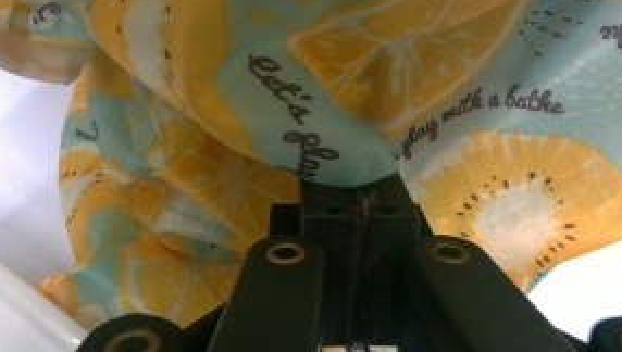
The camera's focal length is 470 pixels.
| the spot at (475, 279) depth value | 0.068m |
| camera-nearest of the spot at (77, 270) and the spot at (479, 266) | the spot at (479, 266) |
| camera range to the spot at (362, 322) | 0.086m |
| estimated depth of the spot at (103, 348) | 0.057m |
